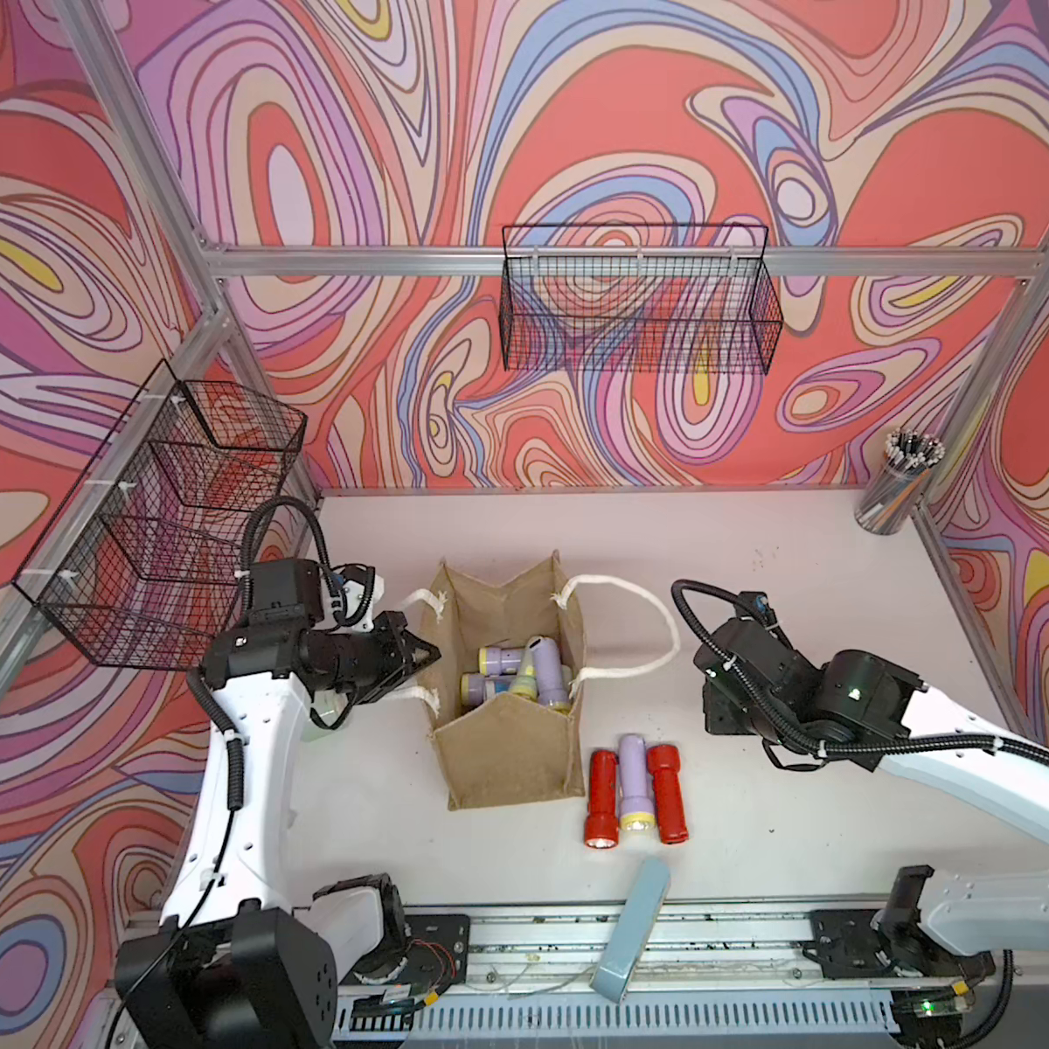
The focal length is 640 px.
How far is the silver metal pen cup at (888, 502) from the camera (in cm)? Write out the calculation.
Actual size: about 12.8 cm
Endpoints: (870, 533), (906, 471)
Apparent size = sqrt((906 - 870)^2 + (533 - 471)^2) = 72 px
Depth = focal length * actual size / apparent size = 640 * 12.8 / 72 = 113.8 cm
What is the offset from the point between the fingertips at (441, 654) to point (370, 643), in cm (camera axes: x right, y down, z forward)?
-5.1, -2.6, -9.8
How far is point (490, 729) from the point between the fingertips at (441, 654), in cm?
11.6
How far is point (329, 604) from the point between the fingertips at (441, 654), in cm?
14.2
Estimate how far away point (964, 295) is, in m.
0.973
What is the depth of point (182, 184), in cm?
83.3
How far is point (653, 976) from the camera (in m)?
0.737
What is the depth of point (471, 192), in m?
0.864
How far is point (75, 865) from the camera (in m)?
0.701
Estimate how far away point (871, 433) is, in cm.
117.0
